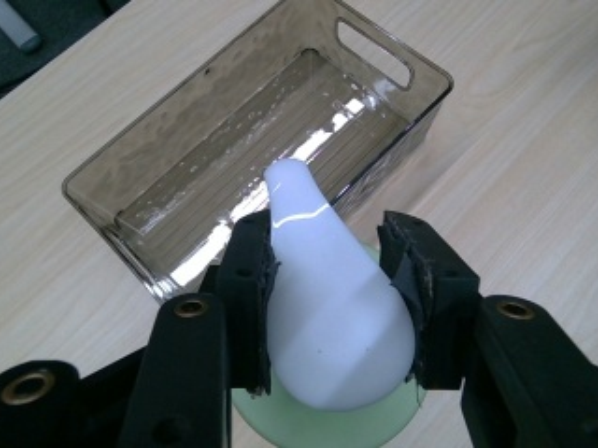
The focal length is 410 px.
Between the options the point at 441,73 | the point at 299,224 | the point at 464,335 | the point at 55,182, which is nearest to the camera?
the point at 464,335

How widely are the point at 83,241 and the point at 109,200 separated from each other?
49 millimetres

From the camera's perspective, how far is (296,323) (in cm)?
9.0

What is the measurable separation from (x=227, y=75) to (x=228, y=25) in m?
0.115

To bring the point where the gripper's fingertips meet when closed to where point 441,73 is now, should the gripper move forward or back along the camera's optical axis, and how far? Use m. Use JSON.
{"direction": "forward", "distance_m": 0.189}

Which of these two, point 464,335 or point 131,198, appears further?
point 131,198

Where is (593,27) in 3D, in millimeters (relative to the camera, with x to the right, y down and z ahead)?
(292, -196, 404)

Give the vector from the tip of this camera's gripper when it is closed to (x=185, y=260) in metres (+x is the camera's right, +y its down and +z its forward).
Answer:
(-0.105, 0.024, 0.232)

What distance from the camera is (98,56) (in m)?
0.419

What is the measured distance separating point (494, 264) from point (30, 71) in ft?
4.436

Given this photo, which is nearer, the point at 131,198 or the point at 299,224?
the point at 299,224

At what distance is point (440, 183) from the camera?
35.7 centimetres

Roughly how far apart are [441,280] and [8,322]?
15.06 inches

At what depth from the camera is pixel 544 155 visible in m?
0.361

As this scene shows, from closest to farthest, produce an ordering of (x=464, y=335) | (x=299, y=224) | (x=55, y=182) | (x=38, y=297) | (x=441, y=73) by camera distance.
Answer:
(x=464, y=335), (x=299, y=224), (x=441, y=73), (x=38, y=297), (x=55, y=182)

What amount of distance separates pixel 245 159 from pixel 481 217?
212 millimetres

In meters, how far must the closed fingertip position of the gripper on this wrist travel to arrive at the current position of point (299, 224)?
0.012

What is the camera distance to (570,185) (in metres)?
0.351

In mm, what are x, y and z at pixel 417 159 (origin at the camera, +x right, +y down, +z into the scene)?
(106, -58, 365)

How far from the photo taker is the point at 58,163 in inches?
15.02

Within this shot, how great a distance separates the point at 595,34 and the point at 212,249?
1.394 feet

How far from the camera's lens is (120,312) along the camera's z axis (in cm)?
33.5

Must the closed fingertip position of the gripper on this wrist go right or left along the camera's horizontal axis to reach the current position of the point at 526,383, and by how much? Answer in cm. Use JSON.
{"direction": "right", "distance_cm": 2.3}

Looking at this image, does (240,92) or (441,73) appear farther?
(240,92)

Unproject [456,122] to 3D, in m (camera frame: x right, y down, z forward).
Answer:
(0.145, -0.094, 0.375)

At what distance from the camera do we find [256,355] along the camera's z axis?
81 mm

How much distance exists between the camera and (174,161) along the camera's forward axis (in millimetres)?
372
